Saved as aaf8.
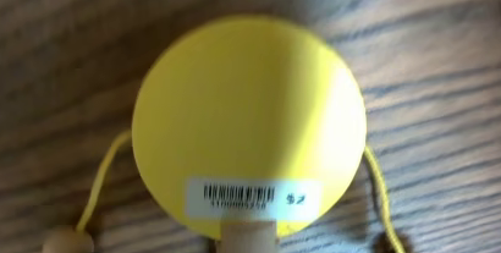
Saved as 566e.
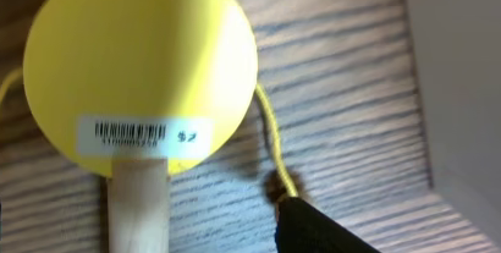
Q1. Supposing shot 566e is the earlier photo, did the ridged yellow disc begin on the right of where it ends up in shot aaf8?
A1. no

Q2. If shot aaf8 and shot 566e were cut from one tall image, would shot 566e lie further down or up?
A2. down

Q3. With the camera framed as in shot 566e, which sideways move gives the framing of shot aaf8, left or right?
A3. left

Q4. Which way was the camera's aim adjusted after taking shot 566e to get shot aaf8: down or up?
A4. up

